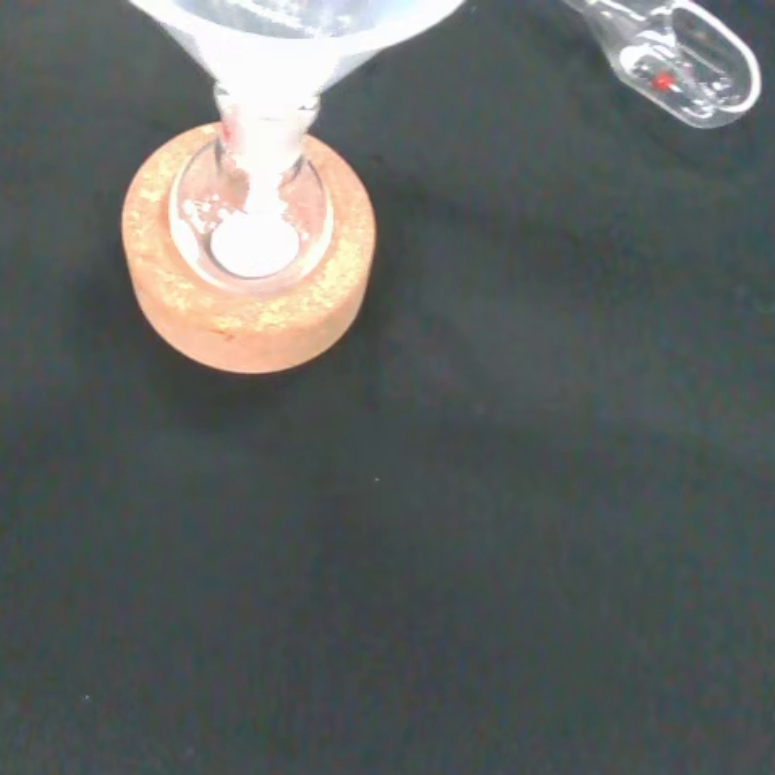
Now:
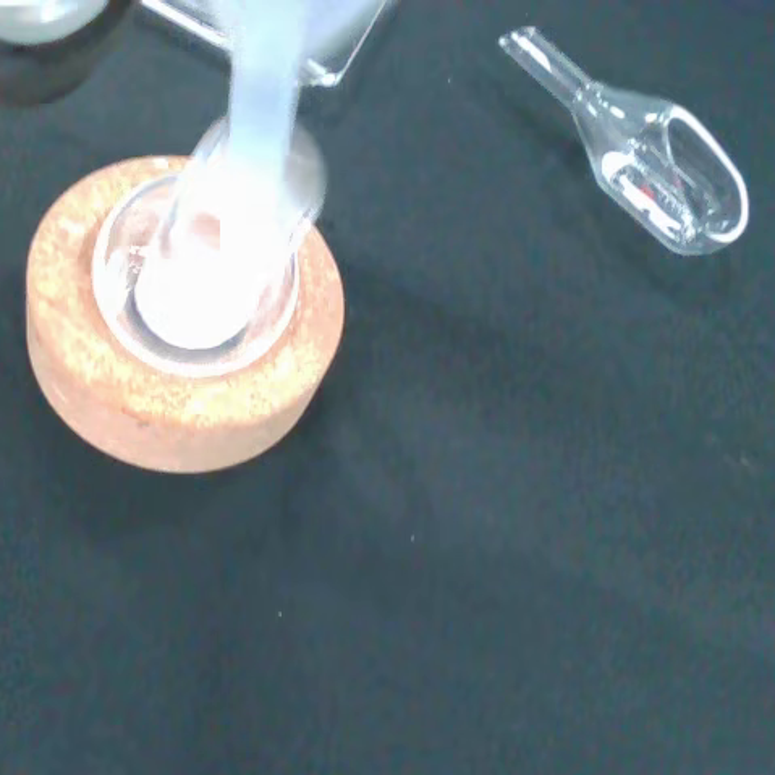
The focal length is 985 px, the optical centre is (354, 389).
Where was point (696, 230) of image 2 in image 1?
[713, 105]
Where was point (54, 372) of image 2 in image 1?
[157, 311]
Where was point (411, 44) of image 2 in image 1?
out of view
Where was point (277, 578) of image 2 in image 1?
[360, 452]
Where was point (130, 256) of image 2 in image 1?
[197, 211]
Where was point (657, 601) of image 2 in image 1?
[698, 436]
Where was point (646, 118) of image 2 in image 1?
[652, 12]
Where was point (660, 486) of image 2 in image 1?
[696, 338]
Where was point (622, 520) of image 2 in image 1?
[661, 372]
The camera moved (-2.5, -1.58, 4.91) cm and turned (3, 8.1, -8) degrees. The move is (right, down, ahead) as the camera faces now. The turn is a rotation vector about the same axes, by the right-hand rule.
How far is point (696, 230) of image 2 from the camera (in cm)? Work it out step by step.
Match in image 1: (713, 105)
Lens distortion: small
With the camera's turn undone = (713, 105) rotated by (-3, -8.1, 8) degrees = (589, 211)
Shift in x = 589 - 696 = -107 px
Pixels from centre = 589 - 354 = 235 px
Depth = (focal length · move right - pixels from centre · move ahead) / shift = (985 · (-2.5) - 235 · 4.91) / (-107) = (-2462.5 - 1153.85) / (-107) = -3616.35 / (-107) = 33.8 cm
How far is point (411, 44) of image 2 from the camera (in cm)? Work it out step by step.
Match in image 1: out of view, so can't triangulate
Depth ≈ 34.8 cm
